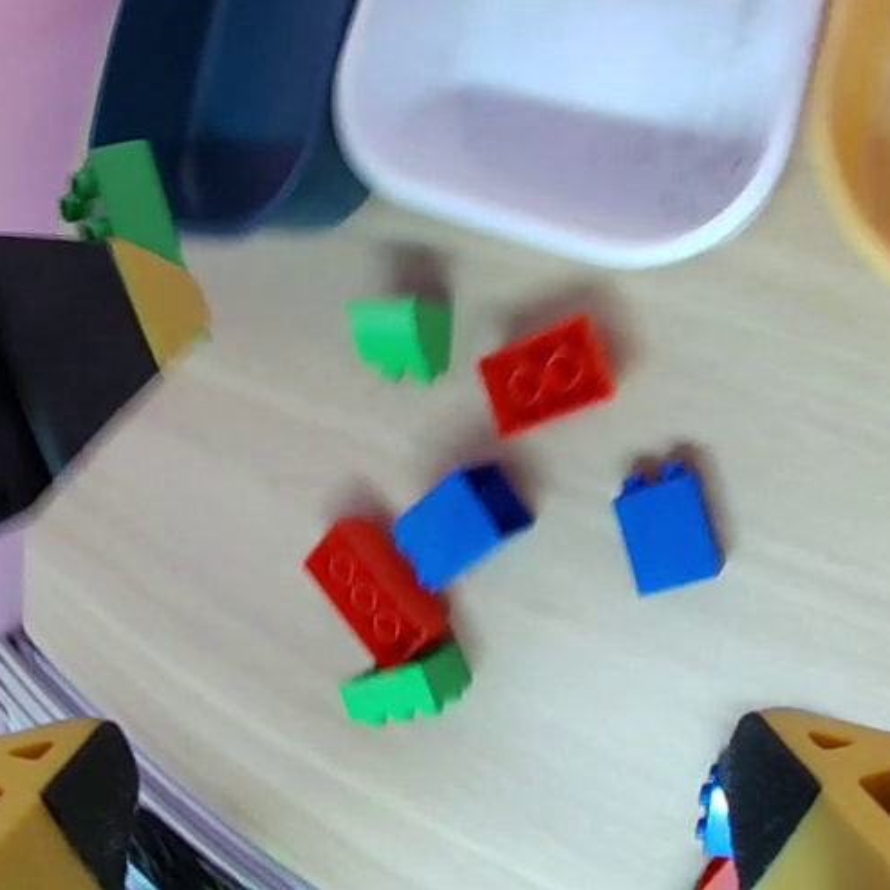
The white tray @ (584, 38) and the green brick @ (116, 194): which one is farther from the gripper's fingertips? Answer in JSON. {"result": "white tray"}
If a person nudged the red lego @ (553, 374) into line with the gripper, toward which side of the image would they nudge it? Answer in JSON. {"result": "left"}
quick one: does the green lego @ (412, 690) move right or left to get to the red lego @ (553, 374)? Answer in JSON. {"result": "right"}
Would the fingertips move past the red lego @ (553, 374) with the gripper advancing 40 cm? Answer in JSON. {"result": true}
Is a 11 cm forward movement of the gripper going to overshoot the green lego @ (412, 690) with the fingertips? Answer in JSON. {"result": false}
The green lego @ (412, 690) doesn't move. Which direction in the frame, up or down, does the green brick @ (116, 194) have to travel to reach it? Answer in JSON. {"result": "down"}
